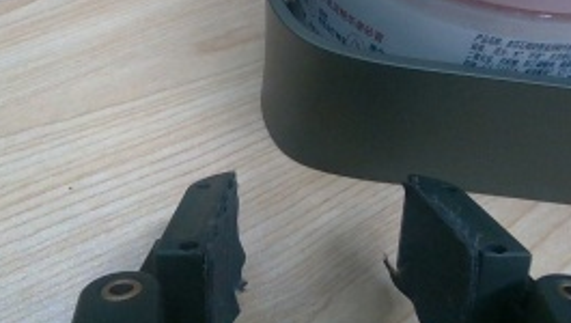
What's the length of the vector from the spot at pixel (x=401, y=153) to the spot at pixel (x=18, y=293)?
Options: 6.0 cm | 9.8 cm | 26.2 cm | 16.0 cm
9.8 cm
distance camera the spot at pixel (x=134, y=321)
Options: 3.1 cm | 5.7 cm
5.7 cm
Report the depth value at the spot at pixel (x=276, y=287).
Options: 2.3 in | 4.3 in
4.3 in
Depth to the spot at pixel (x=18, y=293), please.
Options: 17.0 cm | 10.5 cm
10.5 cm
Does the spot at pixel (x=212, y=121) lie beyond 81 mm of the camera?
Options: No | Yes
Yes
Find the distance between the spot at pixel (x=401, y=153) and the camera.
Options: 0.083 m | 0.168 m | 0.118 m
0.118 m
